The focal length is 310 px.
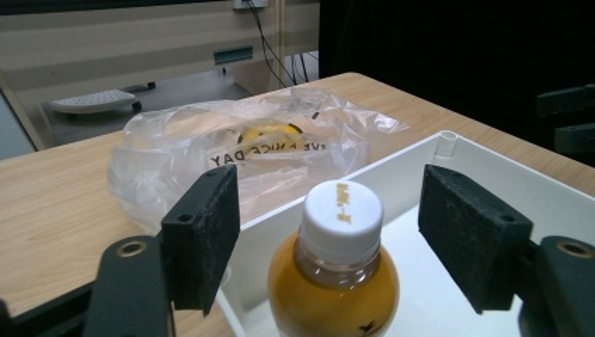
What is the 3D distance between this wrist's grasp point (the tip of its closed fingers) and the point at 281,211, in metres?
0.123

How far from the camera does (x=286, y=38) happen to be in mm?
1661

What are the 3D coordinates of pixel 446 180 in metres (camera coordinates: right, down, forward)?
(0.044, 0.003, 0.091)

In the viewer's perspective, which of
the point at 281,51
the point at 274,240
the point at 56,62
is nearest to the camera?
the point at 274,240

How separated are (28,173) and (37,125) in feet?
3.843

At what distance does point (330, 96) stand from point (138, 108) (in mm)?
1745

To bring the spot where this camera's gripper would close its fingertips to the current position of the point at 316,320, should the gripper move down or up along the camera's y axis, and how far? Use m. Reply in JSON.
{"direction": "down", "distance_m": 0.056}

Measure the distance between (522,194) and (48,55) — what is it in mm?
1473

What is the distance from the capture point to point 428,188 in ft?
0.324

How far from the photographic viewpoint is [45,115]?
1.619 metres

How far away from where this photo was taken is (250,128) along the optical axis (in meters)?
0.387

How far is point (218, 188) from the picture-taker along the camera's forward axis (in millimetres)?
87

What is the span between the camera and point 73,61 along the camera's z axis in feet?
3.829

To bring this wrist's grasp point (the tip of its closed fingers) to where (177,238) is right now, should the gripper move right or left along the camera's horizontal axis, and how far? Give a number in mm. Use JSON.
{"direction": "left", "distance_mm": 36}

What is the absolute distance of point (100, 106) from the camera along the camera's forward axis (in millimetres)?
1637

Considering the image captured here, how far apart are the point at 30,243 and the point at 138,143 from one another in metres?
0.146

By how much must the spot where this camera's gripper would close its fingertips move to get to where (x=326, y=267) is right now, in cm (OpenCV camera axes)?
(0.2, 3.4, 1.3)

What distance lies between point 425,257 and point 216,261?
0.267m

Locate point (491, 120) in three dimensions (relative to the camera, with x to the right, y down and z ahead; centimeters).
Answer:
(78.4, -19.7, 122.4)

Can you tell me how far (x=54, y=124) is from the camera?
165.3 centimetres

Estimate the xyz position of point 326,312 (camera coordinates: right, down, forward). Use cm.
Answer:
(1.2, 6.0, 12.7)

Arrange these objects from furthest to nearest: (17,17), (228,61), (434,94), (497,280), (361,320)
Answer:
(228,61), (434,94), (17,17), (361,320), (497,280)

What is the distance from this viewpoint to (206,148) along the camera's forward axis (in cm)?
35.8

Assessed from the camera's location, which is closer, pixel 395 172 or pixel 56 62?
pixel 395 172

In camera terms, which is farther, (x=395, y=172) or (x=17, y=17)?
(x=17, y=17)

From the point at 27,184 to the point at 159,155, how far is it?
22.7cm

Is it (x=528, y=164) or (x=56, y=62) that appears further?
(x=56, y=62)
